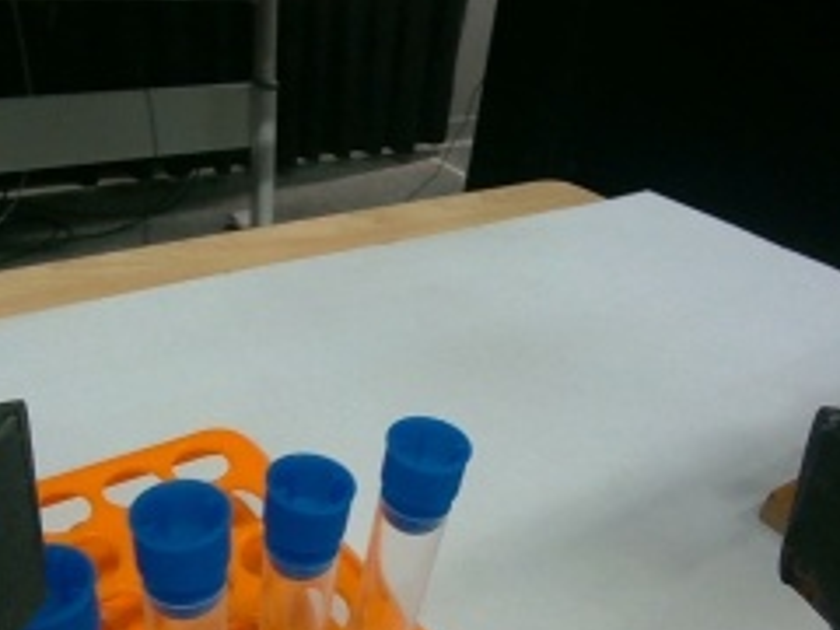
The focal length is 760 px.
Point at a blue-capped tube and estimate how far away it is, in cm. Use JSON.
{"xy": [428, 449], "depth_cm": 14.4}
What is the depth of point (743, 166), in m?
1.076
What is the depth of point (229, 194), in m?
2.264
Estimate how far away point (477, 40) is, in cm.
263.4
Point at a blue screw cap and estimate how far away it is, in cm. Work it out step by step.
Pixel: (183, 509)
Endpoints: (180, 481), (180, 614)
Size in pixels = 614 - 481 = 133 px
Physical size ≈ 2.2 cm
Distance from the camera = focal length × physical size / size in pixels = 760 × 2.2 / 133 = 12.6 cm
